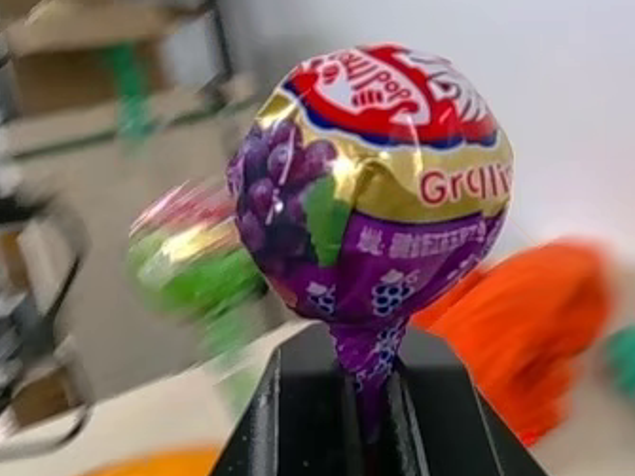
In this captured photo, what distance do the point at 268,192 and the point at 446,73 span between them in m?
0.022

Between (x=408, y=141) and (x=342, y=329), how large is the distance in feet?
0.069

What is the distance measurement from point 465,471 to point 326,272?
0.91 inches

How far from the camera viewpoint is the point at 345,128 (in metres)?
0.073

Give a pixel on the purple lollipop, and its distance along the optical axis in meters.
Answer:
(374, 184), 0.071 meters

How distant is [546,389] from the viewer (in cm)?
55.1

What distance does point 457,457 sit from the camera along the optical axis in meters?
0.067

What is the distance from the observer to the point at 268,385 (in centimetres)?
7.7

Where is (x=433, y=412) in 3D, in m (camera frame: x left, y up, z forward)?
(-0.011, -0.017, 0.073)

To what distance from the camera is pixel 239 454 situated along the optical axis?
0.229 feet

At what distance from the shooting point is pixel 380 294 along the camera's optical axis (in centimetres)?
7.4

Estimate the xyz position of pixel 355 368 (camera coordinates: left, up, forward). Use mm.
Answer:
(-4, -14, 79)

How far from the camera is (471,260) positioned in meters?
0.074

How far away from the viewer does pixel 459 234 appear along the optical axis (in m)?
0.073
